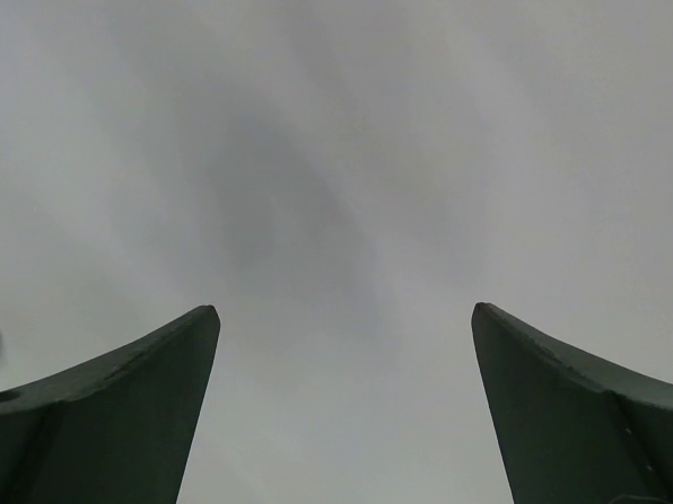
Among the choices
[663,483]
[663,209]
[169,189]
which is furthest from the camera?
[169,189]

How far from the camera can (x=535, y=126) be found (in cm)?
22.0

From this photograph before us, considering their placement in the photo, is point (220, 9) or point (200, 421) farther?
point (200, 421)

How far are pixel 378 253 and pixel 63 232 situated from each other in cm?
19.9

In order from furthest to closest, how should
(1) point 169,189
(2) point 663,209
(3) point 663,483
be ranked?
(1) point 169,189, (2) point 663,209, (3) point 663,483

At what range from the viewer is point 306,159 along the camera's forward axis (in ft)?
0.793

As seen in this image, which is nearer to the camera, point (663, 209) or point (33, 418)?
point (33, 418)

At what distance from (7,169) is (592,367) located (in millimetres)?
326

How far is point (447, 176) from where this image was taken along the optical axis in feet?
0.761

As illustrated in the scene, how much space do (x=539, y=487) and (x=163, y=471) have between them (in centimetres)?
8.9

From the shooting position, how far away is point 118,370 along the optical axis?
90 mm

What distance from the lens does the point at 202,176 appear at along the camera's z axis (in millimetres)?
255

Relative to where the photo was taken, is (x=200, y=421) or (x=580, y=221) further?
(x=200, y=421)

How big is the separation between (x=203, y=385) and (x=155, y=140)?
171mm

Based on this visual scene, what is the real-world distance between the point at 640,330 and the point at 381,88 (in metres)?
0.194

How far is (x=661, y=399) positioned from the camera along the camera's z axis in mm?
71

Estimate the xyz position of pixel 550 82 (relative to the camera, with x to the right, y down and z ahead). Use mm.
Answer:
(105, -83, 214)

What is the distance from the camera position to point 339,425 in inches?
11.11

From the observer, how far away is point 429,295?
25.0 centimetres

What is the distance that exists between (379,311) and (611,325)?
129mm

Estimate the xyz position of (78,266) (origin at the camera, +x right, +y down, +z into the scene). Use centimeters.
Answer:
(-16.5, 1.0, 28.5)

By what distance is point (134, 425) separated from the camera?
0.093 meters

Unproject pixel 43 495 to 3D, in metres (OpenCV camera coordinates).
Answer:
(-0.045, 0.038, 0.068)
